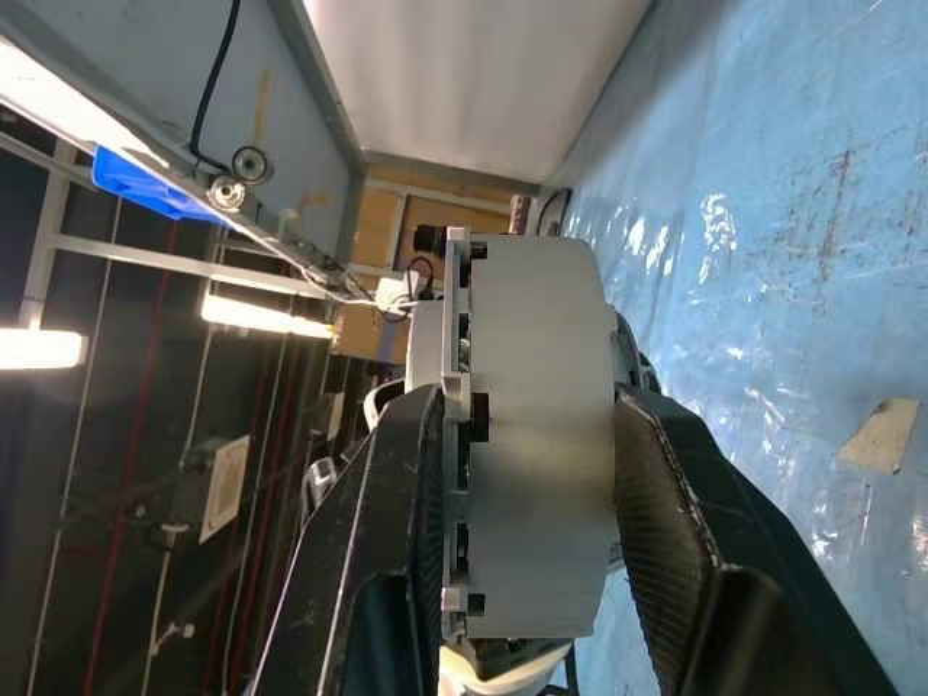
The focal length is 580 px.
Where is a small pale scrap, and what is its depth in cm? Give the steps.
Position in the image: (877, 445)
Opposite edges: (866, 468), (890, 398)
Size in pixels = sqrt((890 - 866)^2 + (468 - 398)^2) = 74 px
Physical size ≈ 2.5 cm
Distance = focal length * physical size / size in pixels = 580 * 2.5 / 74 = 19.6 cm
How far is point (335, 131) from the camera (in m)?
0.968
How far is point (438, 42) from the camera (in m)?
0.758
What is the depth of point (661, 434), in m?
0.076
